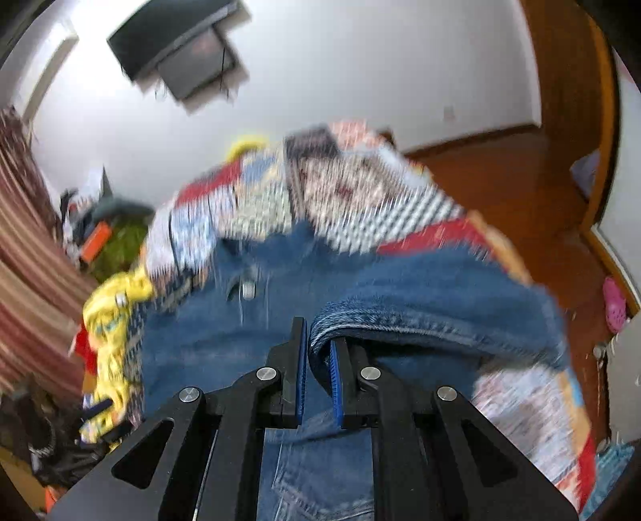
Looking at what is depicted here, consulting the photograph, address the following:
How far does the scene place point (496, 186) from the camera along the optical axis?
0.975 meters

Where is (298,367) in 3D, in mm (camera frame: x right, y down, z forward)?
(-5, 37, 85)

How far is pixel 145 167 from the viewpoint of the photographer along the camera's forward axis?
128.1cm

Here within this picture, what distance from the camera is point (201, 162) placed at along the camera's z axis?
1329mm

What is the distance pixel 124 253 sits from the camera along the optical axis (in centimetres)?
131.1

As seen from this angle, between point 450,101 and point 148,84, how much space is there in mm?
1811

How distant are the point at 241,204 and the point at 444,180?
1126 mm

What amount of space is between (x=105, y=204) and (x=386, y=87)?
1.875 metres

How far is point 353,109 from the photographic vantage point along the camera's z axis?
117.6 cm

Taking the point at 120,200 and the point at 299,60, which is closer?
the point at 299,60

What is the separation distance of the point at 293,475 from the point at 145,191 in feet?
6.051

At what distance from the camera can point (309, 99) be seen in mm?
1123

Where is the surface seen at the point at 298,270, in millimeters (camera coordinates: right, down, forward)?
(-19, 6, 331)

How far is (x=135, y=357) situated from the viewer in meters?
0.408

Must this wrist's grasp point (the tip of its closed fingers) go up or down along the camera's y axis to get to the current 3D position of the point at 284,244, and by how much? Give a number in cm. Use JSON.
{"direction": "up", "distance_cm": 6.8}

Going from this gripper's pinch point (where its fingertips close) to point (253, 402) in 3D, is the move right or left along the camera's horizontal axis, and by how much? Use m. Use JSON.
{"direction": "left", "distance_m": 0.019}

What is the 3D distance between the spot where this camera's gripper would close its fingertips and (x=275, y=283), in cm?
20.8

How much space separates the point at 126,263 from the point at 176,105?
3.434ft

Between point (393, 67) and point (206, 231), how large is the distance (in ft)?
4.202

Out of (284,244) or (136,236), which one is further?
(136,236)

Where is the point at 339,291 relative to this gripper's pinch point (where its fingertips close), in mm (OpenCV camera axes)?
(31, -6, 160)

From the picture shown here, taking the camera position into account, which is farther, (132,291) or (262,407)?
(132,291)

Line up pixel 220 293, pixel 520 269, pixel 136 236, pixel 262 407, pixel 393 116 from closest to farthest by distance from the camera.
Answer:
pixel 262 407, pixel 520 269, pixel 220 293, pixel 393 116, pixel 136 236

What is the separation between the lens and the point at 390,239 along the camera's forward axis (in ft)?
1.129

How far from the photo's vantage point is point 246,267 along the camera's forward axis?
0.356 metres

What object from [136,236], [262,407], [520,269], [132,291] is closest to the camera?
[262,407]

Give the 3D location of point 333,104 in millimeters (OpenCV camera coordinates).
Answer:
(114, -885, 1152)
